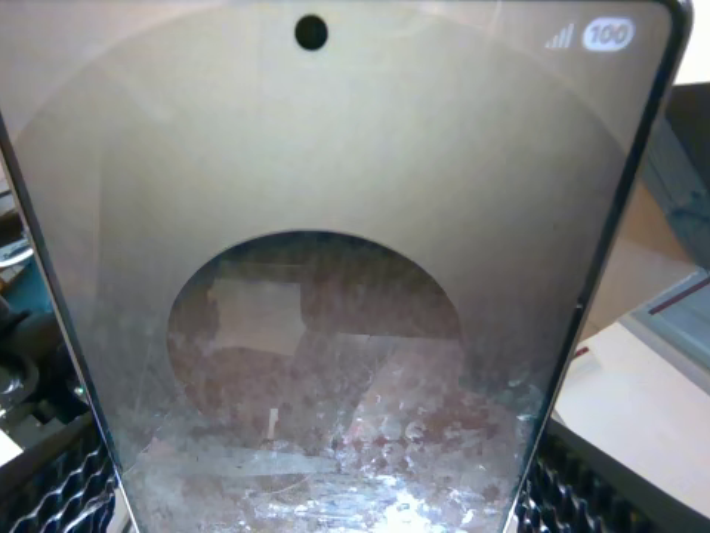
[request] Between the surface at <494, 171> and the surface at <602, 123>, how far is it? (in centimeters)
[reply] About 1.4cm
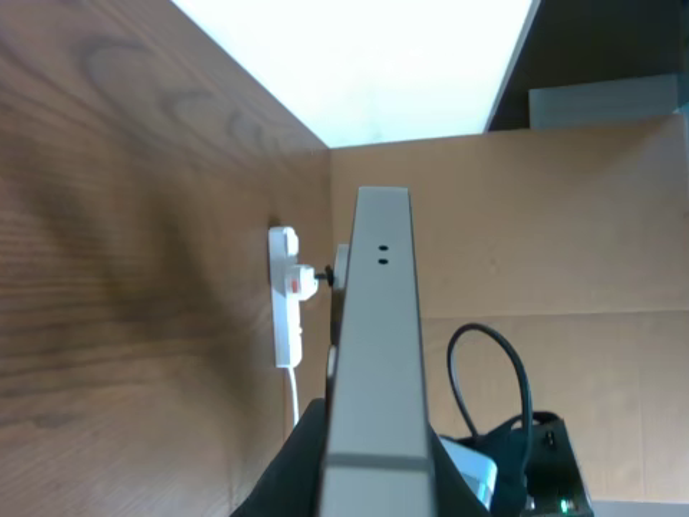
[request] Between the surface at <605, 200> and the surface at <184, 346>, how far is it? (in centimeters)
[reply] About 89.3cm
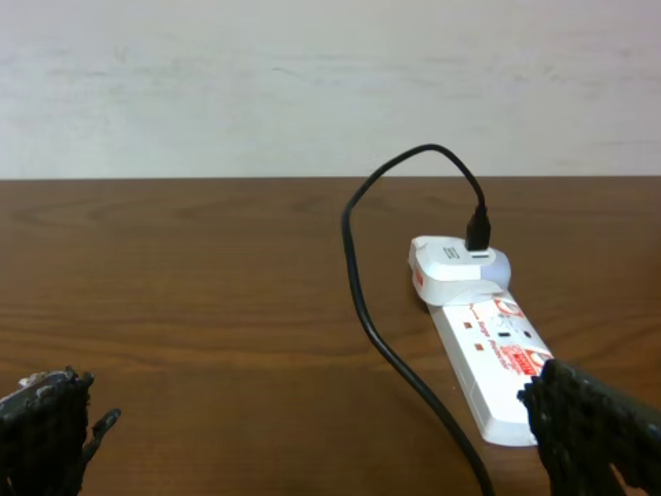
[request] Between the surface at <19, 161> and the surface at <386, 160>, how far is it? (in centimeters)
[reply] About 49.9cm
